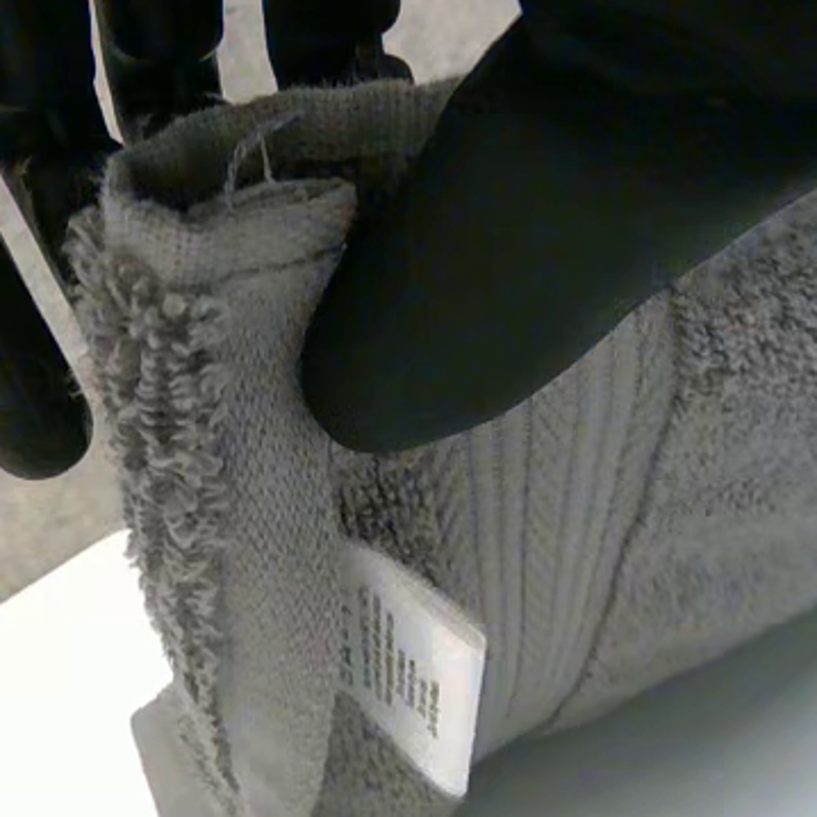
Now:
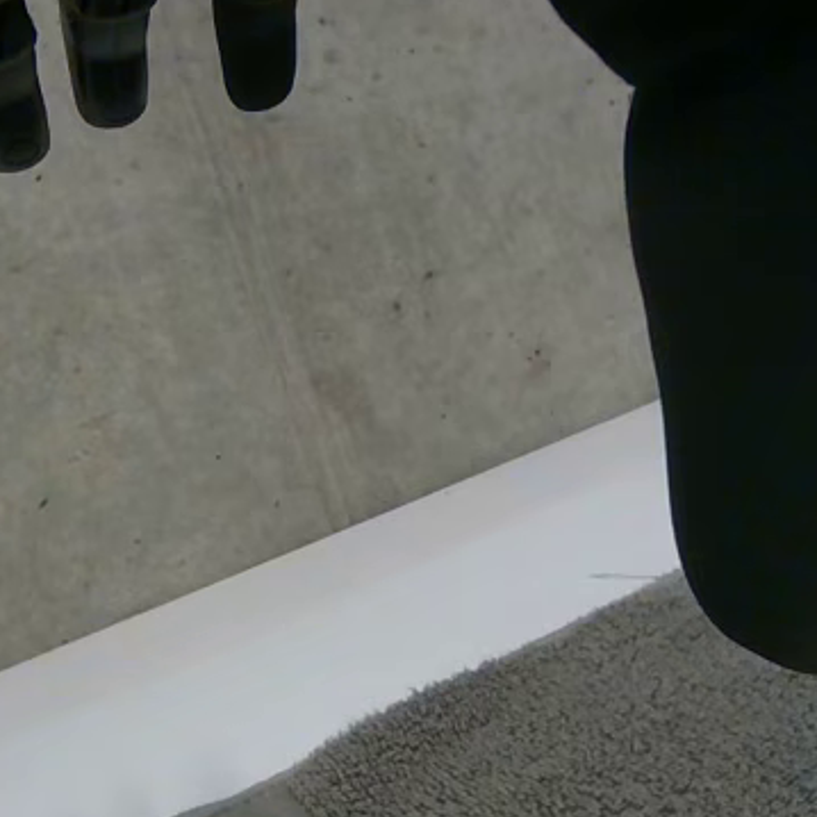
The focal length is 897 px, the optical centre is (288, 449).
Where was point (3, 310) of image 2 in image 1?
[20, 238]
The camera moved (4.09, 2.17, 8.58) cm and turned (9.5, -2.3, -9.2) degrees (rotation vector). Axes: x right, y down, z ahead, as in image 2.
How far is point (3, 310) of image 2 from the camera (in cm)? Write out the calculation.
In image 1: (20, 238)
Lens distortion: small
With the camera's turn undone = (20, 238) rotated by (-9.5, 2.3, 9.2) degrees = (90, 356)
Shift in x = 90 − 3 = 87 px
Pixels from centre = 90 − 288 = -198 px
Depth = (focal length × move right − pixels from centre × move ahead) ÷ shift = (897 × 4.09 − (-198) × 8.58) ÷ 87 = (3668.73 − (-1698.84)) ÷ 87 = 5367.57 ÷ 87 = 61.7 cm
